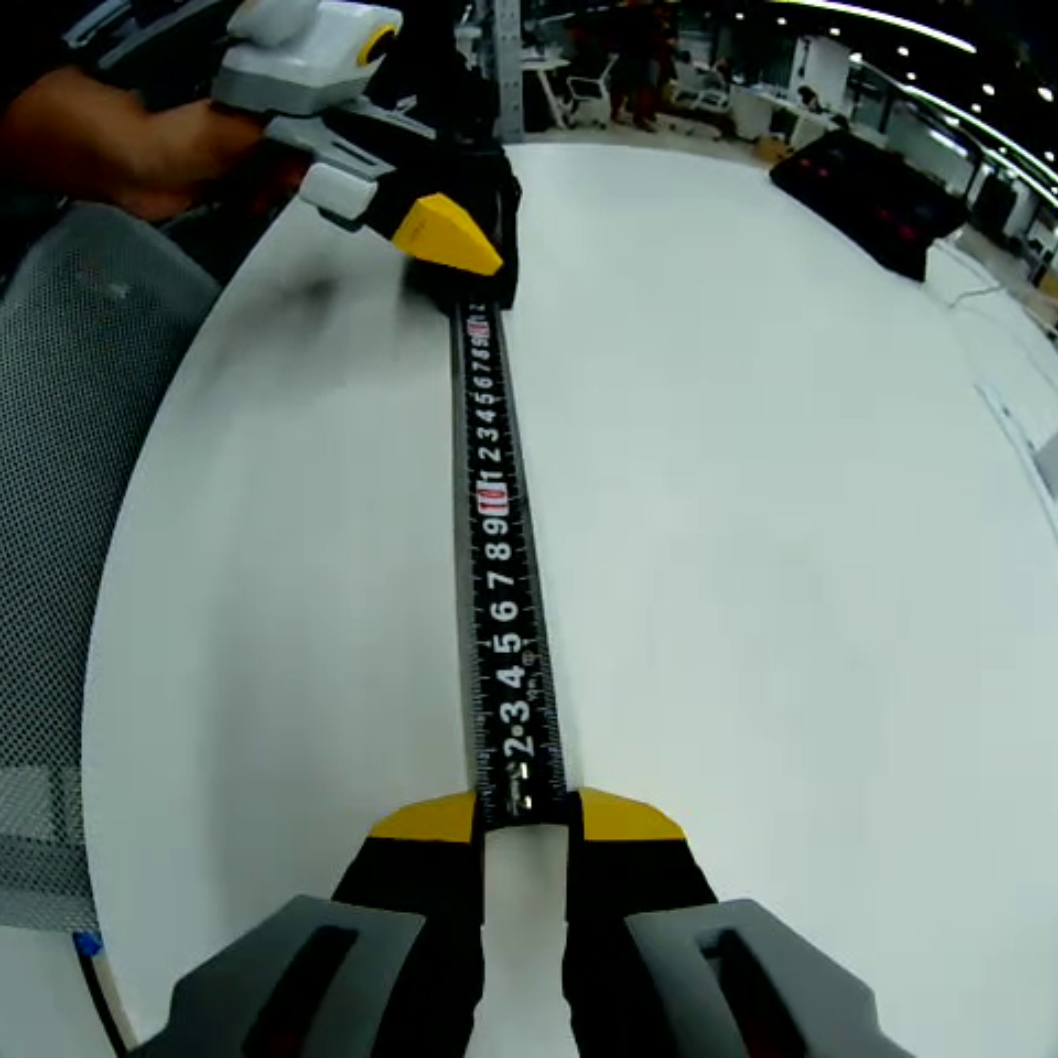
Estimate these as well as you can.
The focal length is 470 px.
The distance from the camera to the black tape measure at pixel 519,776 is 11 centimeters.
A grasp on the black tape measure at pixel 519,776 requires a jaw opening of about 2 centimeters.
